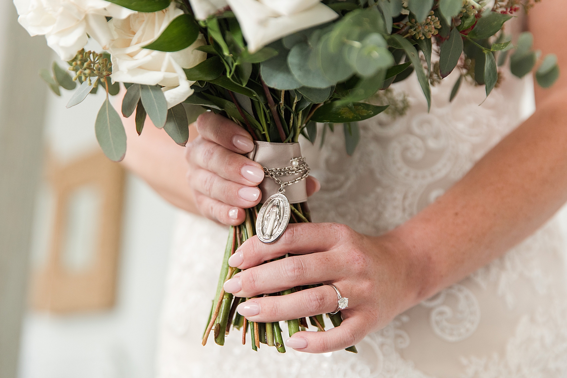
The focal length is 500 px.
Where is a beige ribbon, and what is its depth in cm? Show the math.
Position in the image: (279, 161)
Opposite edges: (265, 141), (296, 203)
Size in pixels = √((296 - 265)² + (203 - 141)²) = 69 px
Actual size ≈ 5.0 cm
Depth = focal length × actual size / size in pixels = 500 × 5.0 / 69 = 36.2 cm
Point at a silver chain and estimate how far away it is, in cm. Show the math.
Position in the image: (289, 172)
Opposite edges: (266, 176), (308, 165)
Size in pixels = √((308 - 266)² + (176 - 165)²) = 43 px
Actual size ≈ 3.2 cm
Depth = focal length × actual size / size in pixels = 500 × 3.2 / 43 = 37.2 cm
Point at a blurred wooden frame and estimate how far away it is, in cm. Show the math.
Position in the image: (107, 248)
Opposite edges: (71, 312), (94, 153)
Size in pixels = √((94 - 71)² + (312 - 153)²) = 161 px
Actual size ≈ 43.1 cm
Depth = focal length × actual size / size in pixels = 500 × 43.1 / 161 = 133.9 cm
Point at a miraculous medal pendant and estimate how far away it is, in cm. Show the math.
Position in the image: (272, 218)
Opposite edges: (263, 242), (282, 193)
Size in pixels = √((282 - 263)² + (242 - 193)²) = 53 px
Actual size ≈ 3.7 cm
Depth = focal length × actual size / size in pixels = 500 × 3.7 / 53 = 34.9 cm
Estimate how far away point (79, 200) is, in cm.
135.6
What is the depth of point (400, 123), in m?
0.55
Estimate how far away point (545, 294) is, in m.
0.54
